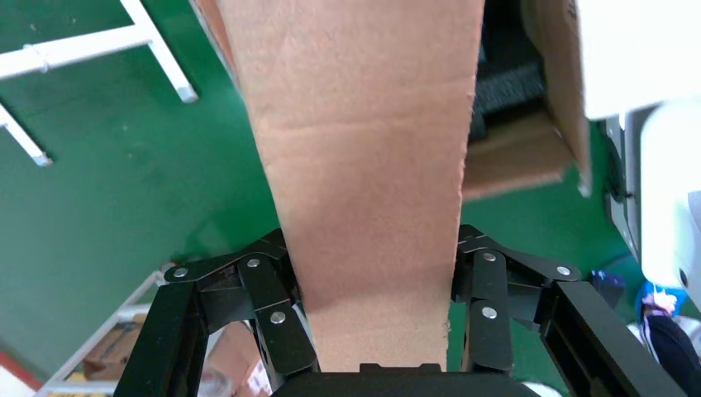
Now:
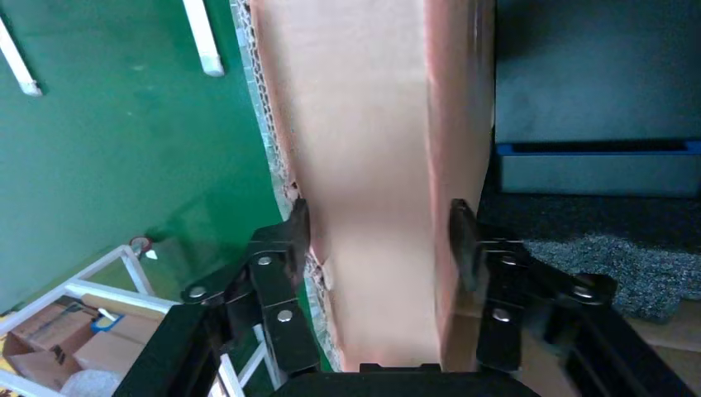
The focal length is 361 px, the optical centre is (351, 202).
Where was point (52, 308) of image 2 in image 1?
[112, 334]
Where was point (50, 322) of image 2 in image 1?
[113, 344]
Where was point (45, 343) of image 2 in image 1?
[115, 358]
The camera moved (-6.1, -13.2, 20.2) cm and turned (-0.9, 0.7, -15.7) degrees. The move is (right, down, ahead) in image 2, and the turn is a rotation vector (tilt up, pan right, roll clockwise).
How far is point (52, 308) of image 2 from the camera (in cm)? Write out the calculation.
Same point in image 1: (112, 334)
Lens distortion: small
Corrected for the turn = (112, 334) rotated by (0.9, -0.7, 15.7) degrees = (80, 258)
Shift in y = 258 − 308 = -50 px
Pixels from centre = 258 − 202 = 56 px
Depth = (focal length × move down − pixels from centre × move ahead) / shift = (361 × (-13.2) − 56 × 20.2) / (-50) = (-4765.2 − 1131.2) / (-50) = -5896.4 / (-50) = 117.9 cm
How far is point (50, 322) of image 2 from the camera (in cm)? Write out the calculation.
Same point in image 1: (113, 344)
Lens distortion: small
Corrected for the turn = (113, 344) rotated by (0.9, -0.7, 15.7) degrees = (79, 268)
Shift in y = 268 − 322 = -54 px
Pixels from centre = 268 − 202 = 66 px
Depth = (focal length × move down − pixels from centre × move ahead) / shift = (361 × (-13.2) − 66 × 20.2) / (-54) = (-4765.2 − 1333.2) / (-54) = -6098.4 / (-54) = 112.9 cm
